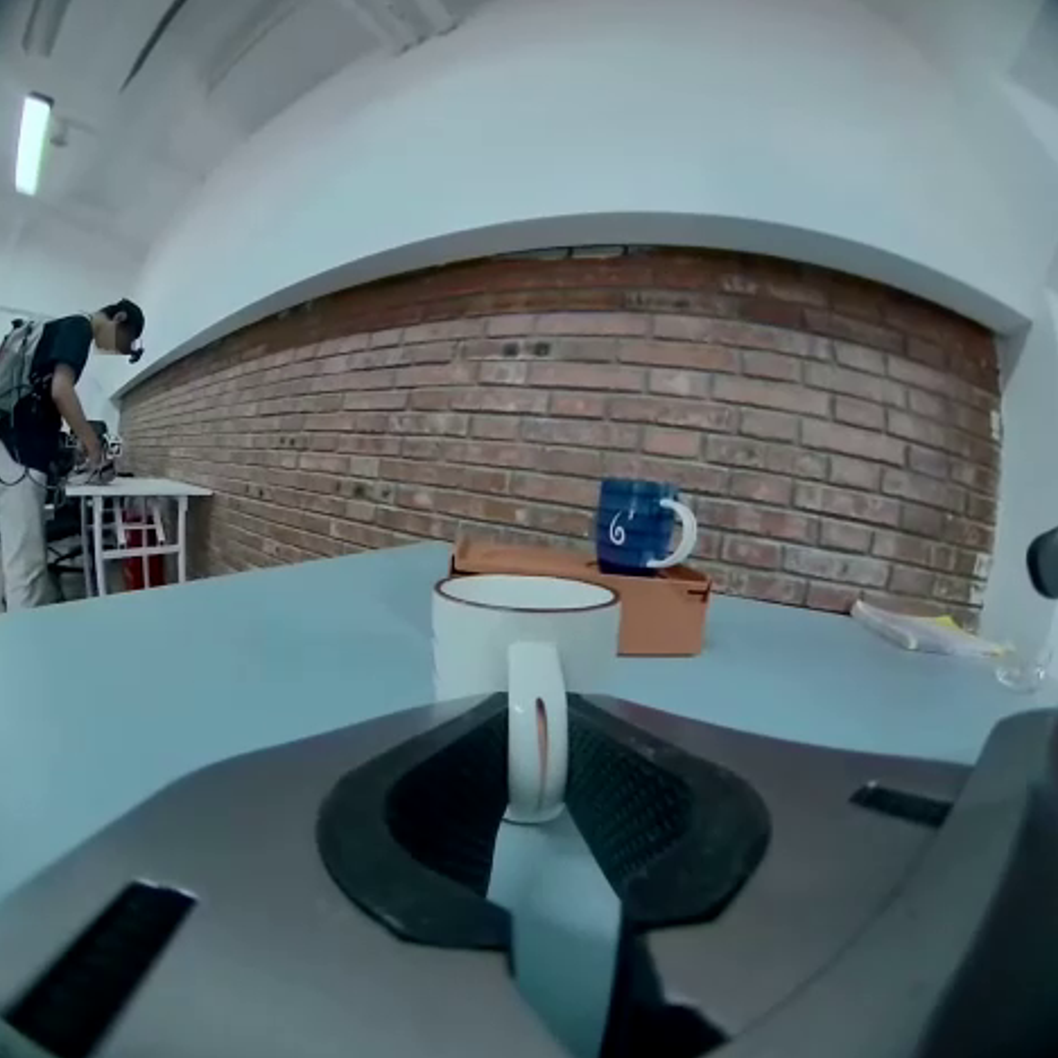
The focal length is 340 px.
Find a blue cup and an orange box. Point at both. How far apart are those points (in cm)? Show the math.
Blue cup: pixel (638, 514), depth ≈ 28.8 cm
Orange box: pixel (663, 609), depth ≈ 29.1 cm
Offset in the image plane ≈ 8.9 cm
Depth offset = 29.1 - 28.8 = 0.3 cm
Total distance = sqrt(offset in the image plane^2 + depth offset^2) = sqrt(8.9^2 + 0.3^2) = 8.9 cm
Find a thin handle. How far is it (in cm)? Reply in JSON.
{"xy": [688, 518], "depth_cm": 26.3}
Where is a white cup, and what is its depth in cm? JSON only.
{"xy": [532, 638], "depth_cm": 11.1}
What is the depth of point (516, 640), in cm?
11.1
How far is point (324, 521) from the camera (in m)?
0.89
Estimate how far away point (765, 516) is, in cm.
54.0
